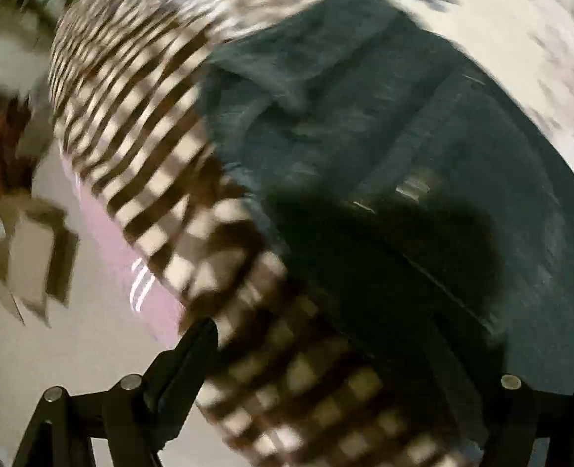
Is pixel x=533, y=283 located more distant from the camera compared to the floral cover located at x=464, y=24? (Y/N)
N
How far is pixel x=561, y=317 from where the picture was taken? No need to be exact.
about 12 cm
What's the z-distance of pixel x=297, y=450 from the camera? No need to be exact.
about 15 cm
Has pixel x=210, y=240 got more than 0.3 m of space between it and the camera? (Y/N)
N
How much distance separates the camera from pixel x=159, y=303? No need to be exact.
about 20 cm
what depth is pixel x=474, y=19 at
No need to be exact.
about 18 cm
